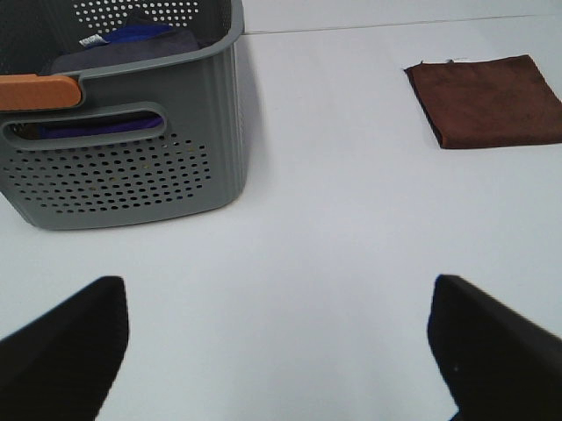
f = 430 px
Relative to point x=75, y=366, point x=248, y=255 is further back by 316 mm.
The estimated depth of point x=375, y=106 from the camera is 541 mm.
The distance from the camera to point x=116, y=172 is 367 mm.
The estimated depth of point x=232, y=63 from the camera is 326 mm.
